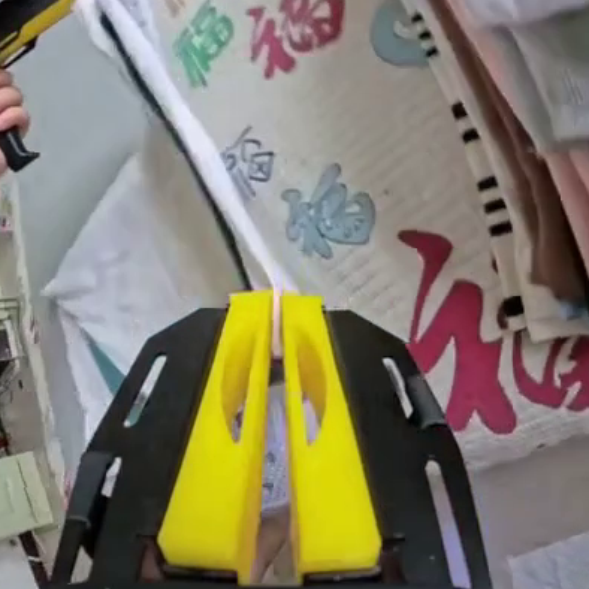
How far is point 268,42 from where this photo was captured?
0.442 meters

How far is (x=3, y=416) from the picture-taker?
2469mm

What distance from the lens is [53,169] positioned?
0.733 metres

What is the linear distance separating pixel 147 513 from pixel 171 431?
0.017 m

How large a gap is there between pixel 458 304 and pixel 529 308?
6.3 centimetres

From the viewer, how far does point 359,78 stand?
0.382m

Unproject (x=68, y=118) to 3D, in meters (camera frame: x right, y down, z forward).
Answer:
(-0.432, -0.341, 0.704)

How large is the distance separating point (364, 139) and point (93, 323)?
490 mm

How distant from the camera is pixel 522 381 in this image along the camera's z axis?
1.040ft

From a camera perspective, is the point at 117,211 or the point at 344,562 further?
the point at 117,211

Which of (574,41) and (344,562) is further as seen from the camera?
(574,41)

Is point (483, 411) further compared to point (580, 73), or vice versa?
point (483, 411)

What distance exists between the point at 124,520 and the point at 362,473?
4.2cm

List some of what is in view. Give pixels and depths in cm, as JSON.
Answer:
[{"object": "white short sleeve shirt", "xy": [121, 280], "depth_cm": 57.3}]

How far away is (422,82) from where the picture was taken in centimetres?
34.8

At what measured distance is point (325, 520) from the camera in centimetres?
6.2

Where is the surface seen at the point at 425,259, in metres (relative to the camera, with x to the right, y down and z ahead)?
(0.113, -0.031, 0.356)

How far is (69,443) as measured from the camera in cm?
68.4
